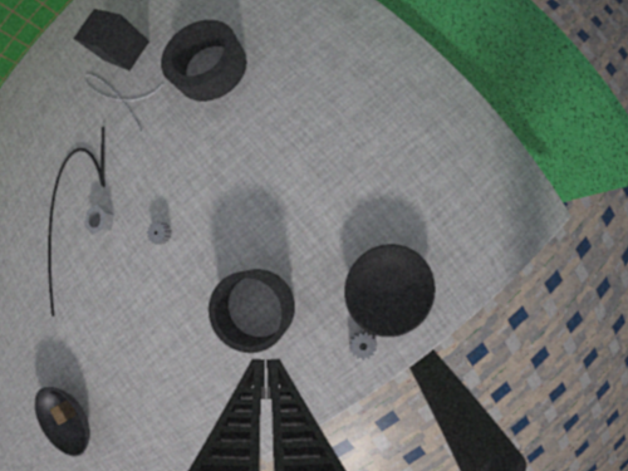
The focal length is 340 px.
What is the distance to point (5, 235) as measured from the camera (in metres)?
0.456

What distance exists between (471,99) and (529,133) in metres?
0.137

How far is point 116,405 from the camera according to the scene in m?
0.417

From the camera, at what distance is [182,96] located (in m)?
0.430

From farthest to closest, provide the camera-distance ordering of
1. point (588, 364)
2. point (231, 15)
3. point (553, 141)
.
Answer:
1. point (588, 364)
2. point (231, 15)
3. point (553, 141)

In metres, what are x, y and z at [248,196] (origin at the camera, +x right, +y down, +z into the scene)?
(-0.080, -0.048, 0.414)

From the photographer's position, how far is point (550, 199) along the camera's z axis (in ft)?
1.242

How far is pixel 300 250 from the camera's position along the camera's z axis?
405 mm

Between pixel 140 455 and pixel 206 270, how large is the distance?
0.329m

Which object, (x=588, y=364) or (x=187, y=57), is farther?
(x=588, y=364)

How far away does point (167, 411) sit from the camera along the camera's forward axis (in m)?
0.409

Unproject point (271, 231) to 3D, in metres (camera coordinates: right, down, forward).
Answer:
(-0.050, -0.005, 0.409)

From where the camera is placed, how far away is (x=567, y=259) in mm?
1245

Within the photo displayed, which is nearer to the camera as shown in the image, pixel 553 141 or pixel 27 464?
pixel 553 141

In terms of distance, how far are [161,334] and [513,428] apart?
157.7 cm

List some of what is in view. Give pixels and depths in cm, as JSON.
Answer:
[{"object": "nut", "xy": [93, 220], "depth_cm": 42.5}, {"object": "gear", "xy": [158, 232], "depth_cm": 40.5}, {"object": "bowl", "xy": [389, 290], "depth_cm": 38.9}]

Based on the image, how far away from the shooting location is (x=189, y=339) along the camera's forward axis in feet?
1.350

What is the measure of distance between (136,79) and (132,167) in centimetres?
14.6
